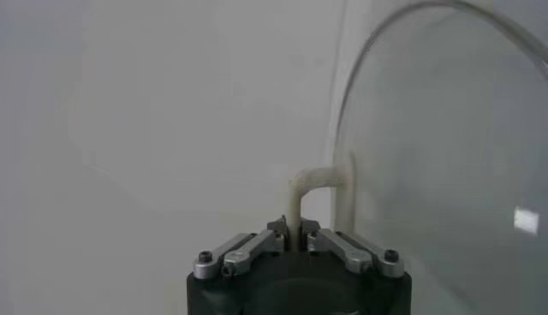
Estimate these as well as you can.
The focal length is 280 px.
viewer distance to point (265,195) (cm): 50.8
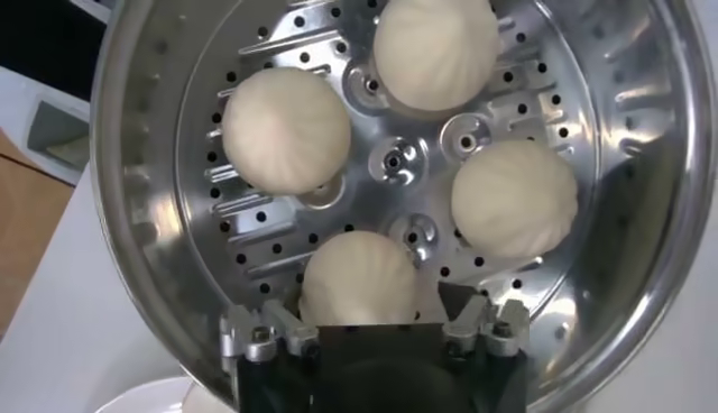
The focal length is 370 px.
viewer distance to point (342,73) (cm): 24.4
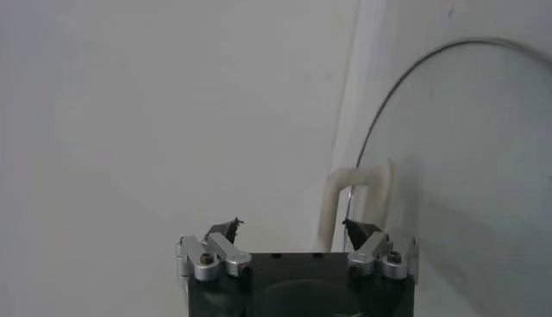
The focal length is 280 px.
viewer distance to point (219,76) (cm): 48.2
